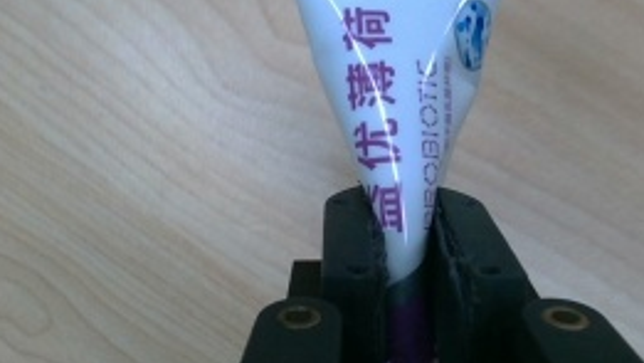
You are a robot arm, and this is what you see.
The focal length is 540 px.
Of the spot at pixel (425, 107) and the spot at pixel (11, 1), is the latter farther from the camera? Yes or no?

yes

Check whether the spot at pixel (640, 67) lies at a greater depth than the spot at pixel (470, 80). Yes or no?

yes

Which one is closer to the lens, the spot at pixel (40, 218) or the white tube at (410, 87), in this image?

white tube at (410, 87)

The spot at pixel (487, 216) is how far from the camera in inches? Leave out the unit.

3.6

How far off is the spot at pixel (289, 243) from whoever took this picture in inches? Leave out the unit.

6.7

